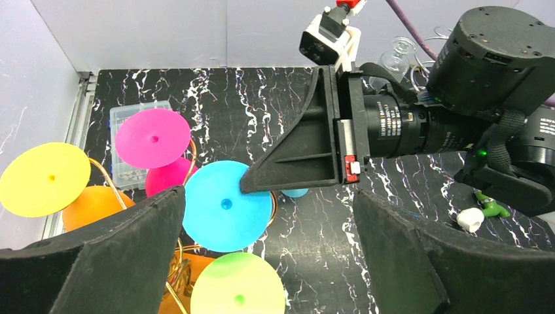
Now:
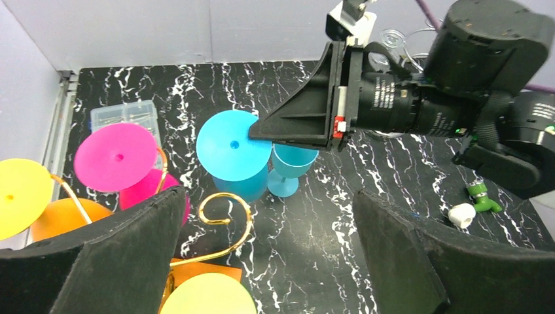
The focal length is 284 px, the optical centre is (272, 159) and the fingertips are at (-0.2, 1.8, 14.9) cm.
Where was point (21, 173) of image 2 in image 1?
[62, 156]
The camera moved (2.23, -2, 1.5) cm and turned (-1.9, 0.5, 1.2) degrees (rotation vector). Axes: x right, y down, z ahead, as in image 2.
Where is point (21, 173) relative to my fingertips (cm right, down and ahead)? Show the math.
Same point in image 1: (62, 156)
Lens distortion: small
With the camera's turn undone = (62, 156) rotated by (1.9, -0.5, -1.2) degrees = (58, 151)
Parallax in x = 58 - 21 = 37 px
Pixels from centre = 58 - 272 = -214 px
Depth = (focal length * move right - pixels from centre * move ahead) / parallax = (284 * 2.23 - (-214) * 1.5) / 37 = (633.32 - (-321)) / 37 = 954.32 / 37 = 25.8 cm
Right of the camera: about -23.2 cm
Down from the camera: about 1.3 cm
From the fingertips = (right, down, depth) - fingertips = (-23.2, 1.3, 25.8) - (-0.2, 1.8, 14.9) = (-23.0, -0.5, 10.9) cm
If I closed now, would that point be between the fingertips? no
